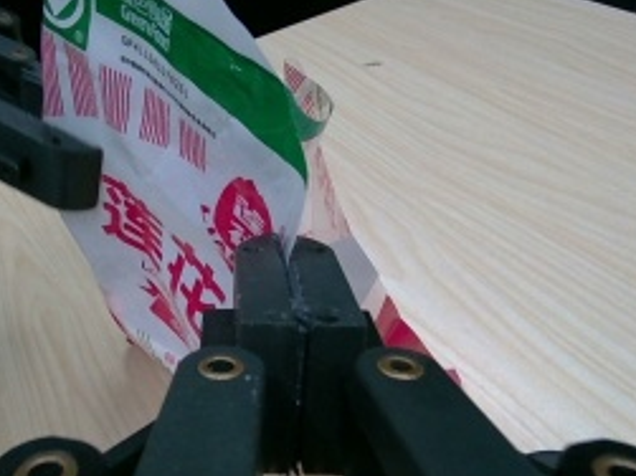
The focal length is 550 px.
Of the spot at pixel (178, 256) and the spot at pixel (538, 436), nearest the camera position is the spot at pixel (178, 256).
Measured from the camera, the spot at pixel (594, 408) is 9.6 inches away.
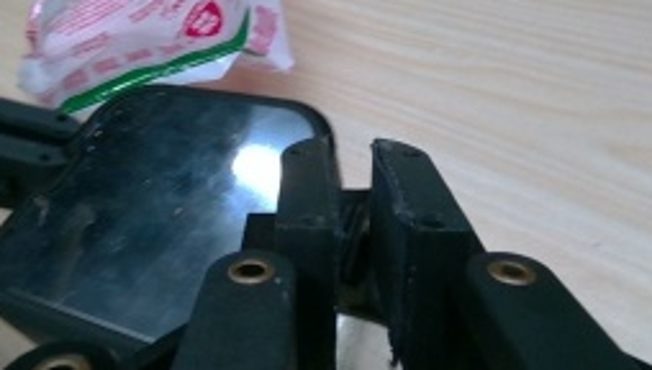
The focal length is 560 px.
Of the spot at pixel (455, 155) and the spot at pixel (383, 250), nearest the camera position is the spot at pixel (383, 250).
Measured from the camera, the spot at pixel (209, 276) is 2.7 inches away.
